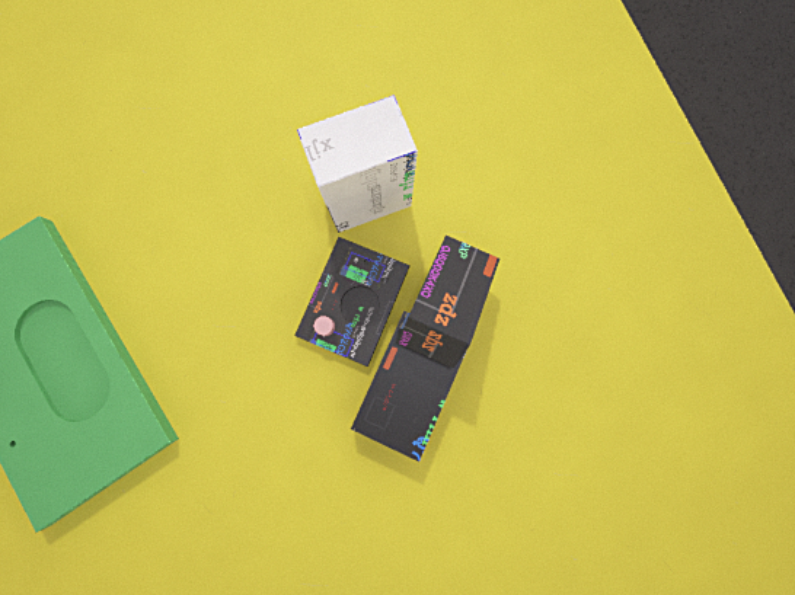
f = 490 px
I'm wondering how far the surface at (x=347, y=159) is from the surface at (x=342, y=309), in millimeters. 129
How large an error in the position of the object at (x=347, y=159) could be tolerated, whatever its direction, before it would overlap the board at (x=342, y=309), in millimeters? 5
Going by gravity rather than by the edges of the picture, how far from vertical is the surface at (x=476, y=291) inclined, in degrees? 63
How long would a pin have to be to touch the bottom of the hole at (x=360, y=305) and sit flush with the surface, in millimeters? 5
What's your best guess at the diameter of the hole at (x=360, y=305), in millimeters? 30
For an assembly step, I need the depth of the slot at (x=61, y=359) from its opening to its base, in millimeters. 6
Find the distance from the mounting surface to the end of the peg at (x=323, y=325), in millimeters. 14
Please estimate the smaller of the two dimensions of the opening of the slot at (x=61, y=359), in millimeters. 47
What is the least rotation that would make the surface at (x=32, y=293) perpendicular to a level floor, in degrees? 89
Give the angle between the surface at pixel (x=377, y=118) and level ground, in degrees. 0
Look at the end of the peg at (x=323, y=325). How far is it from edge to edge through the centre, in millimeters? 14
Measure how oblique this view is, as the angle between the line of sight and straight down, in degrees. 7
